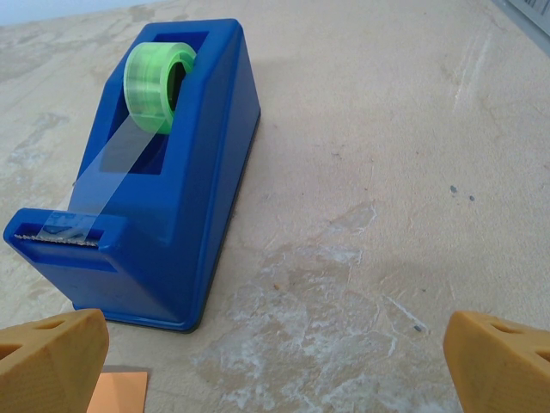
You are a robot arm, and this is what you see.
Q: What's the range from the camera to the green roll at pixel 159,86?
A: about 14.1 centimeters
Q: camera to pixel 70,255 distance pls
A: about 11.2 centimeters
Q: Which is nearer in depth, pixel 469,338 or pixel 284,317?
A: pixel 469,338
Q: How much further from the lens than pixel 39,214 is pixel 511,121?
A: about 9.2 centimeters
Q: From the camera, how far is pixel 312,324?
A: about 14.7 centimeters
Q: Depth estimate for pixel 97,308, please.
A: about 14.7 centimeters
